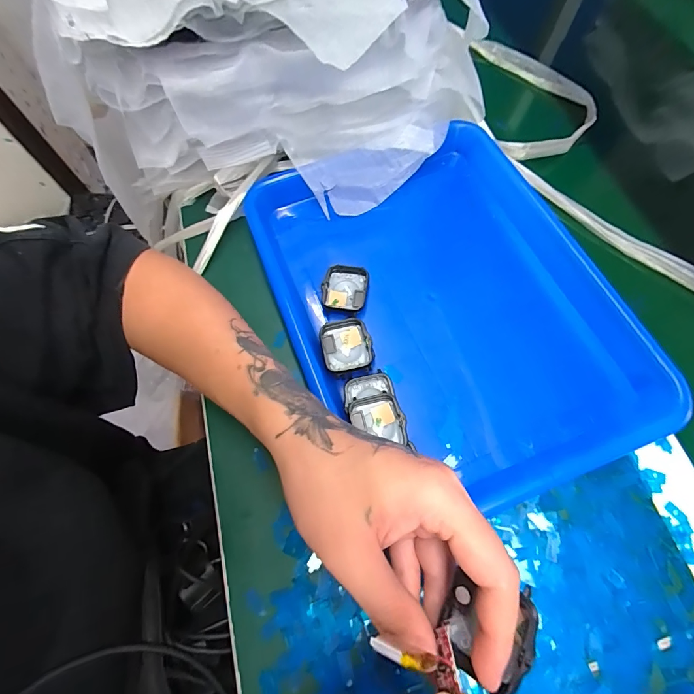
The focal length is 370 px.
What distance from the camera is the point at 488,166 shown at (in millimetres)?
361

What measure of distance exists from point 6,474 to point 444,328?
0.332 m

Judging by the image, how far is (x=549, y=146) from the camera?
0.372 metres

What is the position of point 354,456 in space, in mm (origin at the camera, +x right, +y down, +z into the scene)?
(4, 52, 176)

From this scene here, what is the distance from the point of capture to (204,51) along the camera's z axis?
27.4cm

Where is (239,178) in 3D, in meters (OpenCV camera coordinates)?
(-0.101, -0.159, 0.348)

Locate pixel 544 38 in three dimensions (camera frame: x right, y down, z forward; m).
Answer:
(0.399, -0.624, 0.747)

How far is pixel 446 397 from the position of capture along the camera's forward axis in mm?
297

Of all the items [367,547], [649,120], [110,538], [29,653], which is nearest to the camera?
[367,547]

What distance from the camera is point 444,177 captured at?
15.33 inches

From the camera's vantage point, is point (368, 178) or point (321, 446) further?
point (368, 178)

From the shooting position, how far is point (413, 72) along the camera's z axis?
12.05 inches

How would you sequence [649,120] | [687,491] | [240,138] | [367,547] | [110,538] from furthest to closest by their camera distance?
[649,120]
[240,138]
[110,538]
[687,491]
[367,547]

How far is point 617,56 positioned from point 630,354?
67.7 cm

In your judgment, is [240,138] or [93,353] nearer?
[93,353]

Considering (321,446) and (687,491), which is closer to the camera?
(321,446)

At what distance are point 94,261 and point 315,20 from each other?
0.777ft

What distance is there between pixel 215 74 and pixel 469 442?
0.339 m

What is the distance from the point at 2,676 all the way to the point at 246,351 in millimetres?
228

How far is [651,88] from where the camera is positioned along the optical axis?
0.613 m

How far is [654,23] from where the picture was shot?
0.569m

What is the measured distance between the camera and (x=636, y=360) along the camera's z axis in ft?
0.885

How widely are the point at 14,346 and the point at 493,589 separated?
29.9 cm
